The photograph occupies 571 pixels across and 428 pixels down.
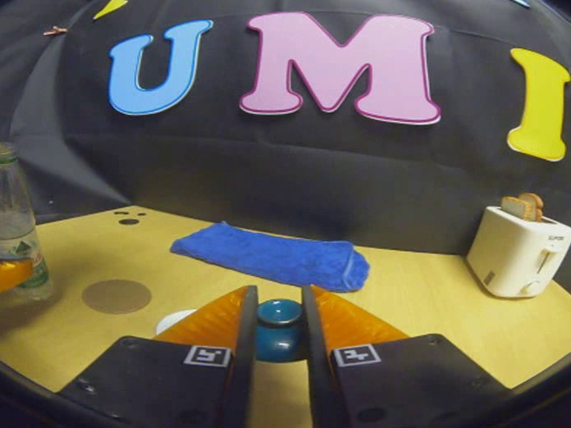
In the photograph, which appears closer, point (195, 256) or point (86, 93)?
point (195, 256)

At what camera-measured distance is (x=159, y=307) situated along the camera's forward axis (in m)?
0.304

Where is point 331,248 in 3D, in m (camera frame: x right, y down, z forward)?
(0.095, 0.082, 0.538)

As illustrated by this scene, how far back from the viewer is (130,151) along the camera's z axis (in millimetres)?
627

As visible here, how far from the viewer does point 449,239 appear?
50.4 cm

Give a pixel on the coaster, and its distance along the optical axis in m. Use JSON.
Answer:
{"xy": [116, 297], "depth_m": 0.300}

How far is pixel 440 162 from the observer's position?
0.443 metres

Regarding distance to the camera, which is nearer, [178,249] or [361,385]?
[361,385]

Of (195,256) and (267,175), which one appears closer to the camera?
(195,256)

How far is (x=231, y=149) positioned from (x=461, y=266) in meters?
0.589

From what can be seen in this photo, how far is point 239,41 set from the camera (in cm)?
45.6

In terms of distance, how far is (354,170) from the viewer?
0.506 m

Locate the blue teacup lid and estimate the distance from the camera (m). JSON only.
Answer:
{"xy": [279, 331], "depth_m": 0.116}

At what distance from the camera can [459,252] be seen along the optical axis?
0.510m

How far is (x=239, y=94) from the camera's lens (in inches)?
19.61

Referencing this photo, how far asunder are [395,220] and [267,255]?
0.280 meters

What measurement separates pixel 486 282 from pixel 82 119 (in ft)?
3.764

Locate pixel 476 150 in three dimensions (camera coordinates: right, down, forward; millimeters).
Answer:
(383, -134, 405)

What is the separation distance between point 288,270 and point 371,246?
23.1 cm
